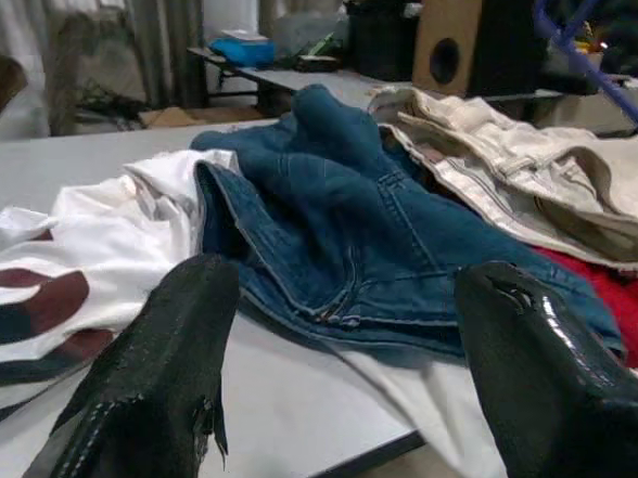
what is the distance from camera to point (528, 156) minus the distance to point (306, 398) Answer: 18.1 cm
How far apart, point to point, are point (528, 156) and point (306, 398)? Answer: 32.1 cm
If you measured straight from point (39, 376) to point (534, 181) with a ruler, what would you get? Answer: 40.3 cm
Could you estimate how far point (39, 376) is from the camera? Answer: 23.0 cm
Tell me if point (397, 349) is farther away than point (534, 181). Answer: nope
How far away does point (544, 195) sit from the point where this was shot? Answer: 37.8 cm
